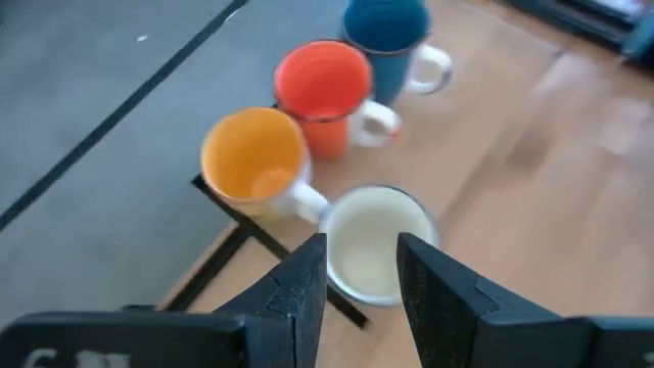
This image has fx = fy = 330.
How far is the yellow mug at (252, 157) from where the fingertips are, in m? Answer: 0.245 m
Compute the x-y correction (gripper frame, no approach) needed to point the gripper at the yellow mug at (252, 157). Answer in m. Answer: left: 0.088 m and down: 0.030 m
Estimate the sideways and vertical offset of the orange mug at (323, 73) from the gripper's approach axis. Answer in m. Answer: left: 0.017 m and up: 0.050 m
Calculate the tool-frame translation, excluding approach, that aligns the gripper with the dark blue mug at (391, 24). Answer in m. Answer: right: 0.055 m and up: 0.099 m
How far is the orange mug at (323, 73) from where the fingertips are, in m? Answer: 0.246 m
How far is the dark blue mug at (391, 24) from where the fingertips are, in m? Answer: 0.312 m
